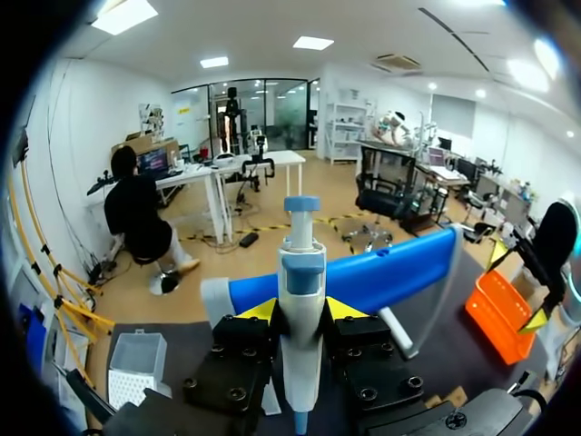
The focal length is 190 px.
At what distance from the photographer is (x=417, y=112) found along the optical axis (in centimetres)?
429.2

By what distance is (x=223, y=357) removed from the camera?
0.063 m

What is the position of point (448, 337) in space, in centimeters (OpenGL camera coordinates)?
(34.8, -25.9, -29.5)

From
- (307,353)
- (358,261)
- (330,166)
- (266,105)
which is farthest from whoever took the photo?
(266,105)

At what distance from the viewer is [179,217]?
2.207 m

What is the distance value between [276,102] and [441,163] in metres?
4.626

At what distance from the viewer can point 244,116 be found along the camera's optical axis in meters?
2.438

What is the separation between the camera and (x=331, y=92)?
3.637m

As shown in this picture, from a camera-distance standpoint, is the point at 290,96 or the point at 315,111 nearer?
the point at 290,96

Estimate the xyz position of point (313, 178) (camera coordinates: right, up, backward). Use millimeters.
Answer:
(253, 878, -3409)

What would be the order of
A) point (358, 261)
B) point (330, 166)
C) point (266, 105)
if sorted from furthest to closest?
1. point (266, 105)
2. point (330, 166)
3. point (358, 261)

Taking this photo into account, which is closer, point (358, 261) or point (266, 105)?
point (358, 261)

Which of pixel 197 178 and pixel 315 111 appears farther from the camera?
pixel 315 111

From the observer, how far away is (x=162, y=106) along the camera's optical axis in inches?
130.43

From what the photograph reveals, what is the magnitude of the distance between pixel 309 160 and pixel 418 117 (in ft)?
12.644

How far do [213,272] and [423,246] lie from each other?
5.256 feet

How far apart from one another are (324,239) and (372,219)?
764 mm

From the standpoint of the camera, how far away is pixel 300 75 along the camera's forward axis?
4266 millimetres

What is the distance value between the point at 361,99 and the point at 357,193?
112.19 inches

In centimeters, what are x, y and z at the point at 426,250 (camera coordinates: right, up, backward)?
(13.4, -2.5, -17.2)

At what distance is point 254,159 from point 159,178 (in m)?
0.870

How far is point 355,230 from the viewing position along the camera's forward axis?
2029mm

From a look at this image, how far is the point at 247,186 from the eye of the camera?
3064mm
